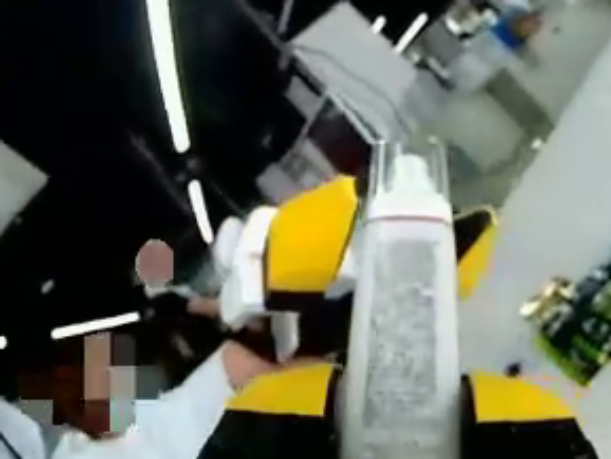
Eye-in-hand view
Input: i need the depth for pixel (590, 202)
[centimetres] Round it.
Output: 48 centimetres
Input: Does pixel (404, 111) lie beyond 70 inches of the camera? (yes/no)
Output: yes
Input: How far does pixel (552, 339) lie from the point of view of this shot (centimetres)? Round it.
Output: 36 centimetres
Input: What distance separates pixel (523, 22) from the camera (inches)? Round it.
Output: 97 inches
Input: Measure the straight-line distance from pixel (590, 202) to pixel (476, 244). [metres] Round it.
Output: 0.44 metres
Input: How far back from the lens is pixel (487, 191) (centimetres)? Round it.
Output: 333 centimetres
